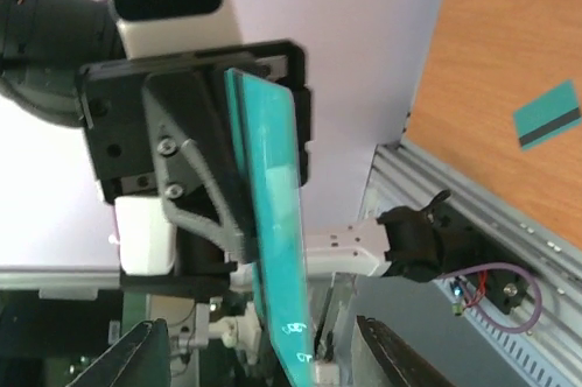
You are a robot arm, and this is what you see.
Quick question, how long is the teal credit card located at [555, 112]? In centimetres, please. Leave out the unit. 7.7
